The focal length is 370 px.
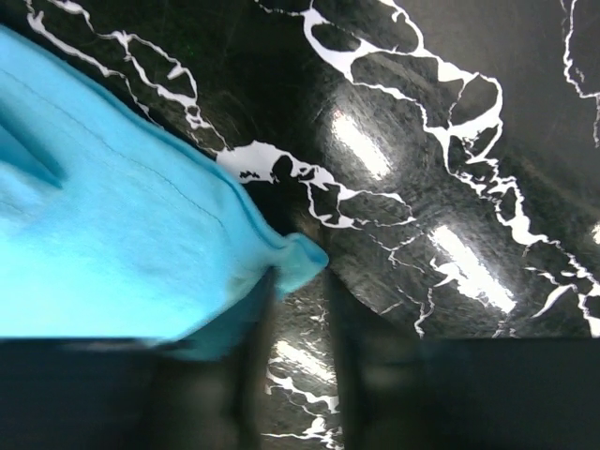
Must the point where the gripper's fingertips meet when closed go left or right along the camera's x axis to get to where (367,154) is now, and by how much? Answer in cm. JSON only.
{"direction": "right", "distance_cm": 2.4}

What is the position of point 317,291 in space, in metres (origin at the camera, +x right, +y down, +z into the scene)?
(0.006, 0.027, 0.160)

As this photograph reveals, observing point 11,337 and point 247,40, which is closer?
point 247,40

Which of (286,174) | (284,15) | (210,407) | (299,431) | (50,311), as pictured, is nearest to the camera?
(210,407)

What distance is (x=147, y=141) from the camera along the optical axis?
114mm

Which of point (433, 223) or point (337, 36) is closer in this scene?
point (337, 36)

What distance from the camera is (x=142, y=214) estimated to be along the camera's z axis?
12.7 cm

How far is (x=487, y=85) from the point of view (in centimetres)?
11.7

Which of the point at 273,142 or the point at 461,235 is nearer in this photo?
the point at 273,142

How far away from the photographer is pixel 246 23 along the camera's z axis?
10.2 centimetres

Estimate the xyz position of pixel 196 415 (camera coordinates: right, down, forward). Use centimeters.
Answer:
(-1.4, 2.5, 4.9)

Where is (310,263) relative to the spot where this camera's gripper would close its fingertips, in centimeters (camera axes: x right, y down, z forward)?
(0.5, -0.5, -0.3)

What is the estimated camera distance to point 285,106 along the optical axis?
115 millimetres

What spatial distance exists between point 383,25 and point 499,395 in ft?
0.341

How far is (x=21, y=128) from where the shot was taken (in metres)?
0.107

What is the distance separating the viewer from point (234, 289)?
14.9 cm

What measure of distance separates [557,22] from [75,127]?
0.147 metres

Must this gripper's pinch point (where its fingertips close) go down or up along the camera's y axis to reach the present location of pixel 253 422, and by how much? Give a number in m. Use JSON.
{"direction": "down", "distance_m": 0.021}

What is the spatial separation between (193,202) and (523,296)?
15.6 cm

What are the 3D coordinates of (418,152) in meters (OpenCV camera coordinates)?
(0.040, -0.027, 0.128)

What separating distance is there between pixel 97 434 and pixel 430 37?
120 millimetres

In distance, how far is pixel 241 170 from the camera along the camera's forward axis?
126mm

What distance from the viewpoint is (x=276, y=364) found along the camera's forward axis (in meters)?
0.185

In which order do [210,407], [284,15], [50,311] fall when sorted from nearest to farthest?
[210,407], [284,15], [50,311]

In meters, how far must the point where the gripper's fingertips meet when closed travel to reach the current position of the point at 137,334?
0.077

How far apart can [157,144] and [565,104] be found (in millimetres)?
136

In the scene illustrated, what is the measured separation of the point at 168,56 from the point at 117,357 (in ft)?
0.316
